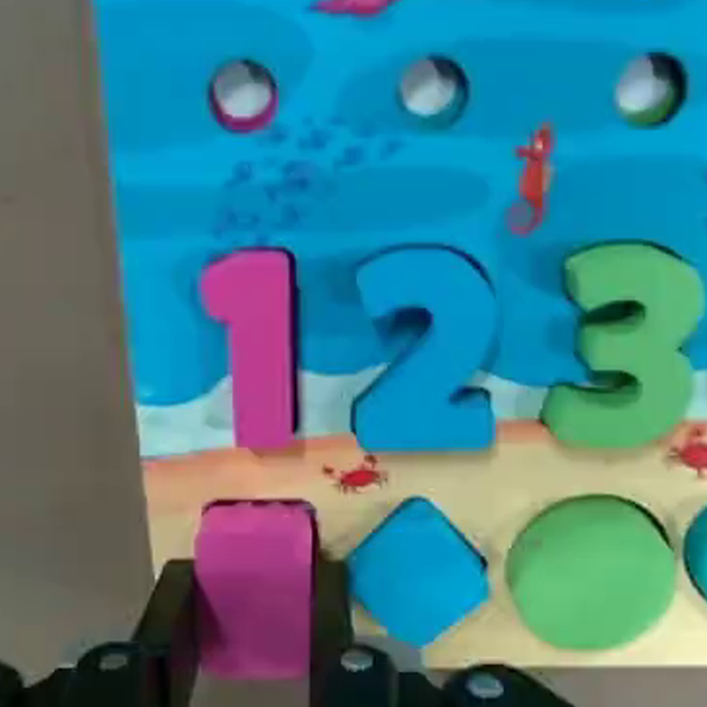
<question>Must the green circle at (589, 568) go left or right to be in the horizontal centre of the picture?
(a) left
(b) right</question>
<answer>a</answer>
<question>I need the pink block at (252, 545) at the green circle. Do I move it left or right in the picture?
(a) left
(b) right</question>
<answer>b</answer>
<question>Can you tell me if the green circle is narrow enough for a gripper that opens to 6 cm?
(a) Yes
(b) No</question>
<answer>a</answer>
